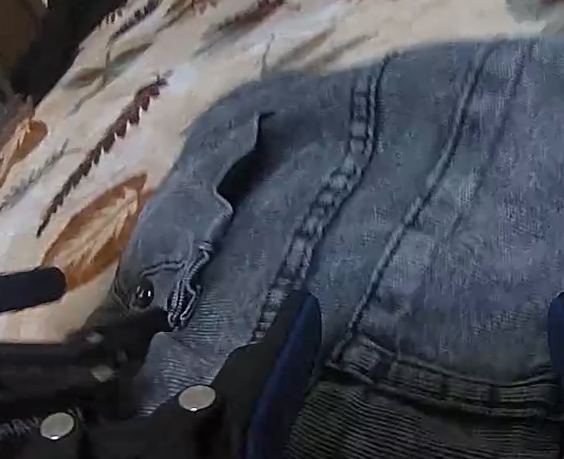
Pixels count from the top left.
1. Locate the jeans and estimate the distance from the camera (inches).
(x=463, y=181), 5.9 in
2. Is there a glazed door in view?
No.
